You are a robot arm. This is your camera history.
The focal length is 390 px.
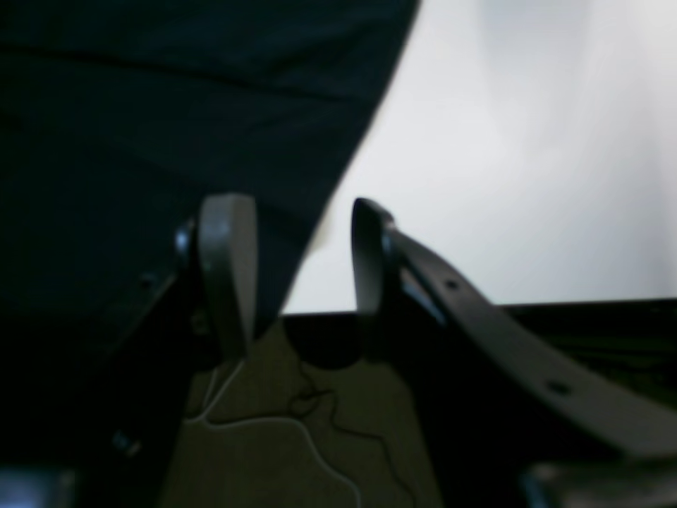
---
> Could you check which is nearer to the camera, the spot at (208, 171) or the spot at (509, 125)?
spot at (208, 171)
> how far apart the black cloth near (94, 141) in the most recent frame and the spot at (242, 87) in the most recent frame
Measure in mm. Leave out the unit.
78
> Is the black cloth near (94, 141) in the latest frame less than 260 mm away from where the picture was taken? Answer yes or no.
Yes.
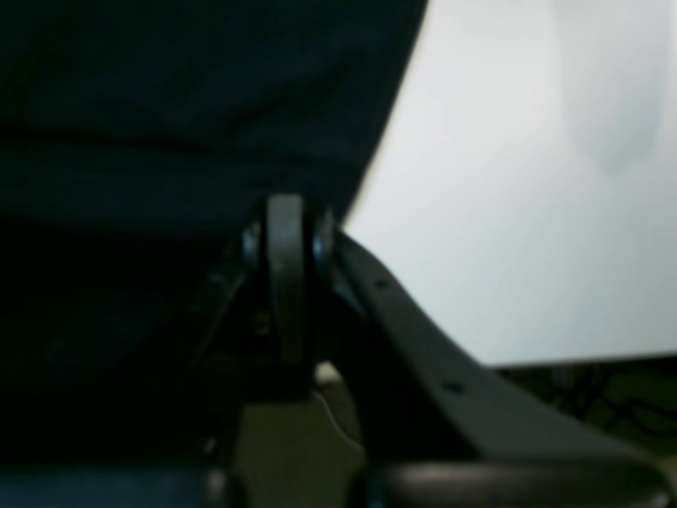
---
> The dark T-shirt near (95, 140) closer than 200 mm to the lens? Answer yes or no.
Yes.
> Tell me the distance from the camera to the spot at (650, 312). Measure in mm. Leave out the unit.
216
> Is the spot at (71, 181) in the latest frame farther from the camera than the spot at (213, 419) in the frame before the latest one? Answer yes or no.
No.
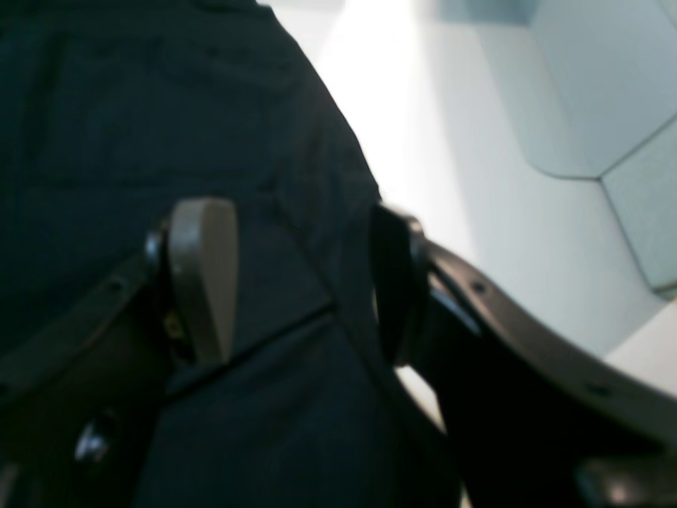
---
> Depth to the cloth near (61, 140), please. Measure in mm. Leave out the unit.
247
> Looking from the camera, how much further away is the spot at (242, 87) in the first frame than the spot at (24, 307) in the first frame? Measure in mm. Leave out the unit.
50
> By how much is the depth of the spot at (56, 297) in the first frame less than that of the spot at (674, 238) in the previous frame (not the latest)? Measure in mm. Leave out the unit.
68
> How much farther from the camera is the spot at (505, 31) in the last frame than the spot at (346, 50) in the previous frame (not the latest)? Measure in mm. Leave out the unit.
252
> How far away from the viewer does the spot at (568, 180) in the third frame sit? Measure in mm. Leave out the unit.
336
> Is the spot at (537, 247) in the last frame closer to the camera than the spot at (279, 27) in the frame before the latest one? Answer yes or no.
No.
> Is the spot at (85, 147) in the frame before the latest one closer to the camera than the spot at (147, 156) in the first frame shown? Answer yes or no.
Yes.
